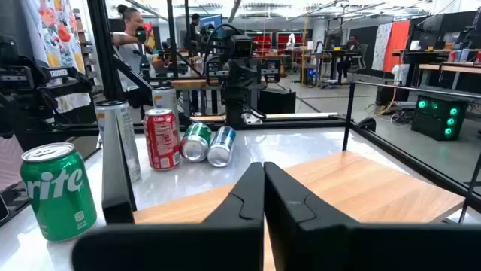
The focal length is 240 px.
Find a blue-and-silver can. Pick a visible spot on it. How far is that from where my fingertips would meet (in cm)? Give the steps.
Where the fingertips would meet: pixel (262, 176), depth ~ 10.9 cm
Blue-and-silver can: pixel (219, 156), depth ~ 53.4 cm
Forward = object depth - fingertip depth = 53.4 - 10.9 = 42.5 cm
Right of the fingertips ~ -5.2 cm
Down from the fingertips ~ 3.0 cm
Total distance = sqrt(forward**2 + right**2 + down**2) = sqrt(42.5**2 + (-5.2)**2 + 3.0**2) = 42.9 cm
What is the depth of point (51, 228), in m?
0.32
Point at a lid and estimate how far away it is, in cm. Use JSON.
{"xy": [52, 150], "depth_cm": 32.1}
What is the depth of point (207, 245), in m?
0.04
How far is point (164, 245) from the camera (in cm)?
3.6
